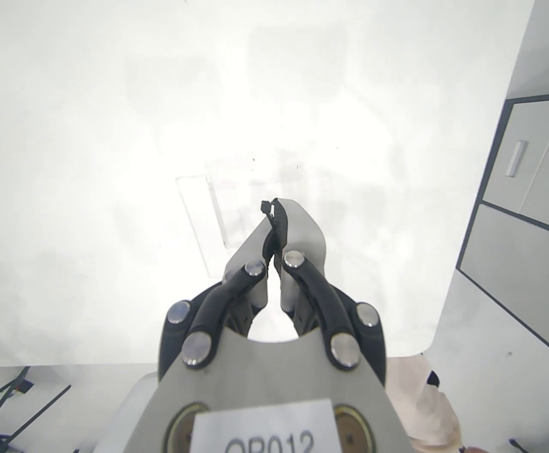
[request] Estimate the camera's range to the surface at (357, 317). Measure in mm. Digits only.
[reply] 70
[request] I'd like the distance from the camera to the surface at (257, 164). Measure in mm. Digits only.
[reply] 171
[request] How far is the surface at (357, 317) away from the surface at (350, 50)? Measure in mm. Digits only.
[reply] 167
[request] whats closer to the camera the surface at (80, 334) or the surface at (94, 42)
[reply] surface at (94, 42)
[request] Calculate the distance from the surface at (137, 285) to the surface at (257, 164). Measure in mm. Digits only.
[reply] 220
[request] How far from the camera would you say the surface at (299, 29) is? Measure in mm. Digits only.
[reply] 131
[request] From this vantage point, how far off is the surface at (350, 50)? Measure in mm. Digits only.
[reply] 135
